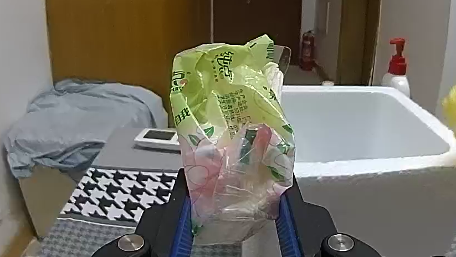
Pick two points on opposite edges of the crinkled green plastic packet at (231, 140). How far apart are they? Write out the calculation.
Physical size ≈ 3.8 cm
Edge pixels: (181, 150), (292, 130)
Size in the image = sqrt((292 - 181)^2 + (150 - 130)^2) = 113 px
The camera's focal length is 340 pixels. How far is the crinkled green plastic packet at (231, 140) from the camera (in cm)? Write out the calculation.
Distance = focal length * physical size / size in the image = 340 * 3.8 / 113 = 11.4 cm
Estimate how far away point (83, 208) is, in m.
0.392
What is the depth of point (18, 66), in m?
1.201
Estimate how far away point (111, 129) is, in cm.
115.9
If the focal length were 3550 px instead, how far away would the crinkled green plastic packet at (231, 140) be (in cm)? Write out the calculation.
Distance = focal length * physical size / size in the image = 3550 * 3.8 / 113 = 119.4 cm
